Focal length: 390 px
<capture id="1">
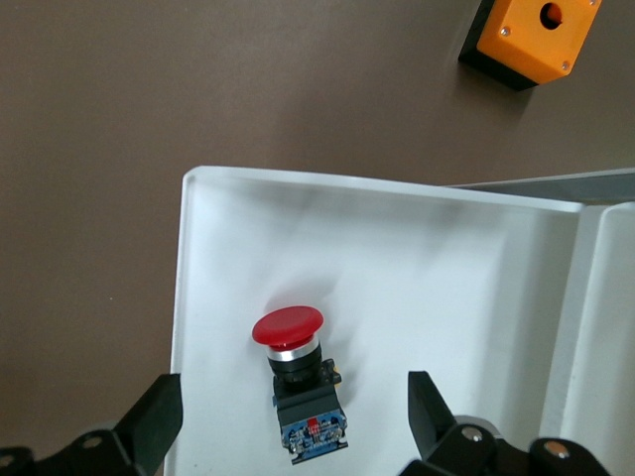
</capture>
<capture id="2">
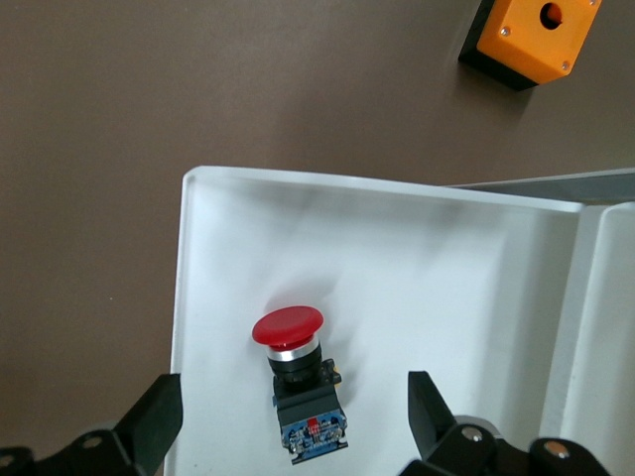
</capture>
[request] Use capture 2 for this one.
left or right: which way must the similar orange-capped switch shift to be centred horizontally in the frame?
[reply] Left
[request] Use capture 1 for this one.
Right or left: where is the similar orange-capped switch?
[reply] Right
